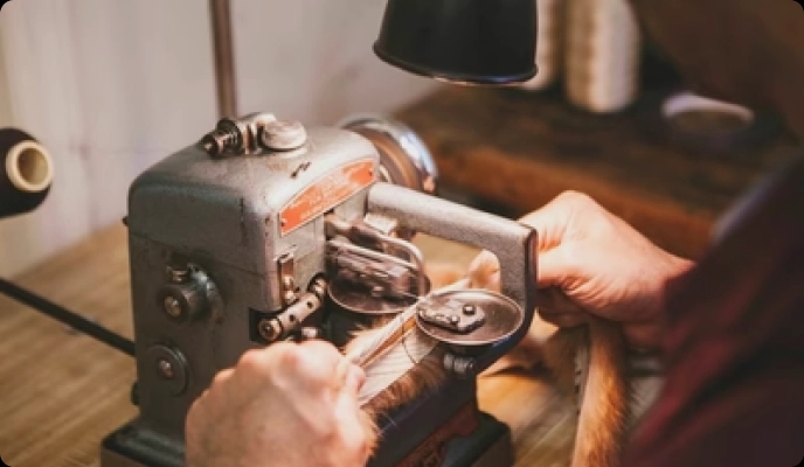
the old metal sewing machine located at x=310, y=274 - width ... 0.26 meters.
the metal pulley wheel located at x=396, y=152 range from camera ... 1.35 meters.
